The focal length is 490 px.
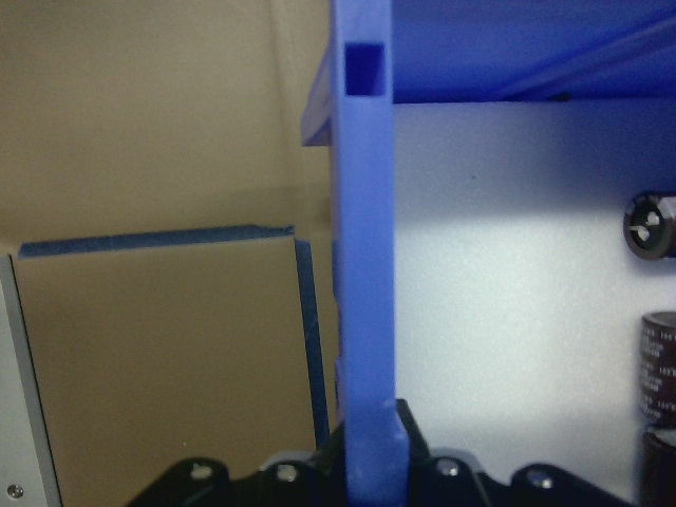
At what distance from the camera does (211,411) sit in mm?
331

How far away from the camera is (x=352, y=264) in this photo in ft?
0.329

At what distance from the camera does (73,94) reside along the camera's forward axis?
0.299 m

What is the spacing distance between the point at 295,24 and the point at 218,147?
0.087 meters

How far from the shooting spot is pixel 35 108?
0.986 feet

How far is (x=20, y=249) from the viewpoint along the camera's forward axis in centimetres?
31.4

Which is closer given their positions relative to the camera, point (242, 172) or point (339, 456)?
point (339, 456)

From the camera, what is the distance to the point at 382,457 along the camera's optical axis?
10.8 cm

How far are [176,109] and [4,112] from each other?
0.107 m

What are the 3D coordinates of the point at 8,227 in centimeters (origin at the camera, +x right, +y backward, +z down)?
(-21.4, -31.2, -1.6)

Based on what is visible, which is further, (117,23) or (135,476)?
(135,476)

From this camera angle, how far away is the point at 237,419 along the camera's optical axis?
0.332 meters

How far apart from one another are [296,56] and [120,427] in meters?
0.271

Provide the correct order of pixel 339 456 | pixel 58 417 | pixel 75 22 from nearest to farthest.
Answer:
pixel 339 456 < pixel 75 22 < pixel 58 417

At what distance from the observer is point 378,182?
0.099 meters

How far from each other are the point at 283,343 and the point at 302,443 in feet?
0.235

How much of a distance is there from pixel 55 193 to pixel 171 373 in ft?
0.450

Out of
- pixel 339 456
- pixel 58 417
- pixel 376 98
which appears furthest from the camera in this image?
pixel 58 417

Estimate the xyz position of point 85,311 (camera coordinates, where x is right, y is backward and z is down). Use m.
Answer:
(-0.169, -0.321, 0.038)

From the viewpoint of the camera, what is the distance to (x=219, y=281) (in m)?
0.318

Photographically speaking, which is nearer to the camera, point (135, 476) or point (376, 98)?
point (376, 98)

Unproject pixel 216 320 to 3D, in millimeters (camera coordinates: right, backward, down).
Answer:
(-83, -322, 45)

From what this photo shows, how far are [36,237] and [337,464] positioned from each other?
283 millimetres
